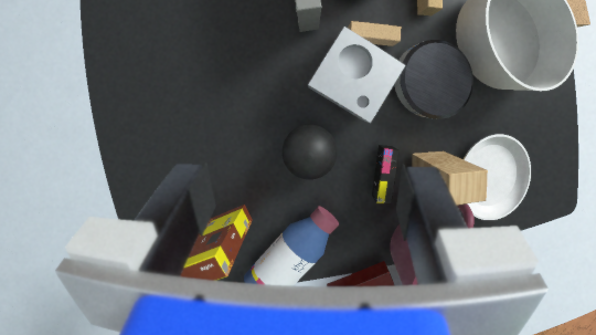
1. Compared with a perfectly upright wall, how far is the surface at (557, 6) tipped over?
Approx. 1 deg
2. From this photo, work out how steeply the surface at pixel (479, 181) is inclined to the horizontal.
Approx. 0 deg
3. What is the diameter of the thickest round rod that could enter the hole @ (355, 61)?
Approx. 3.2 cm
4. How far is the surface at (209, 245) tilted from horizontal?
Approx. 90 deg
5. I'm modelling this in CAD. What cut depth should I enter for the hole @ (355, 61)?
Approx. 1.3 cm
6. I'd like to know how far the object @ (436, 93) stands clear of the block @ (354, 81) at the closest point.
Approx. 0.4 cm
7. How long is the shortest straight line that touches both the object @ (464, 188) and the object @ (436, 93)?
Approx. 4.0 cm
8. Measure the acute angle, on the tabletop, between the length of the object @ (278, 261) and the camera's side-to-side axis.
Approx. 50 deg
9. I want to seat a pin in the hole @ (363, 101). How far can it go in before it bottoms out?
Approx. 0.9 cm
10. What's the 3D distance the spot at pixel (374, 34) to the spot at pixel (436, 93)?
Approx. 8.8 cm
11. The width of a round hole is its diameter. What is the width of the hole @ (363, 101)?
Approx. 1.2 cm
